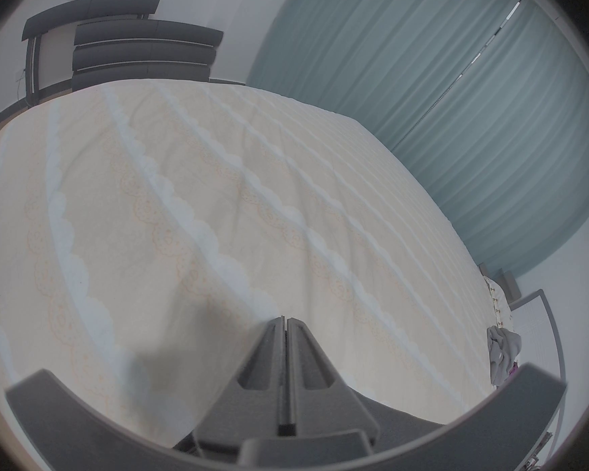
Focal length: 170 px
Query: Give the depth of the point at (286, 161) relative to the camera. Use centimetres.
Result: 21.0 centimetres.
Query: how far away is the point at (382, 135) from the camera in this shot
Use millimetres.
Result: 1166 millimetres.
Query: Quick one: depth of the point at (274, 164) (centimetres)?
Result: 19.3 centimetres.
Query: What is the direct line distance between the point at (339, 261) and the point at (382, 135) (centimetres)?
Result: 143.8 centimetres.
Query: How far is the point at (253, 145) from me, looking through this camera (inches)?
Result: 7.7 inches.
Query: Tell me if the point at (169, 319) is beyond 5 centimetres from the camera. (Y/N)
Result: Y.
